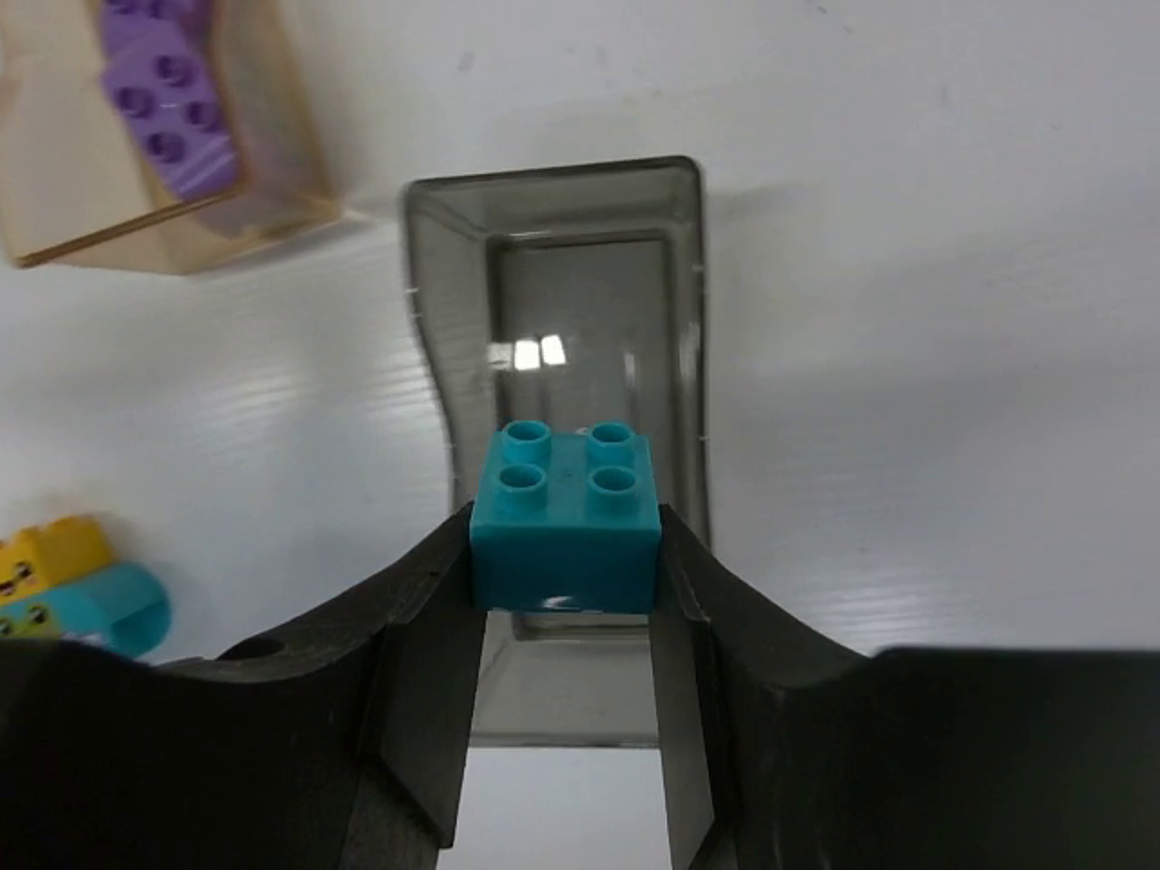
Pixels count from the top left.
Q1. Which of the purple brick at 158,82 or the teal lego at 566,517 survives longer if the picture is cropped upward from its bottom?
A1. the purple brick

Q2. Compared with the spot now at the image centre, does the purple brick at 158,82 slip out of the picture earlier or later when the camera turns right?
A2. earlier

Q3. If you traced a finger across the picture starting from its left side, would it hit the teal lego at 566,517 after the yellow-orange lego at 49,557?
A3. yes

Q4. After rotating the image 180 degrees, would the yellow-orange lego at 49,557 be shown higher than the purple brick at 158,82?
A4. yes

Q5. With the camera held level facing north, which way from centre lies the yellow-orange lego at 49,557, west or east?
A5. west

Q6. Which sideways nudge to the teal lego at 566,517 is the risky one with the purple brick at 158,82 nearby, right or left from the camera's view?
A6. left

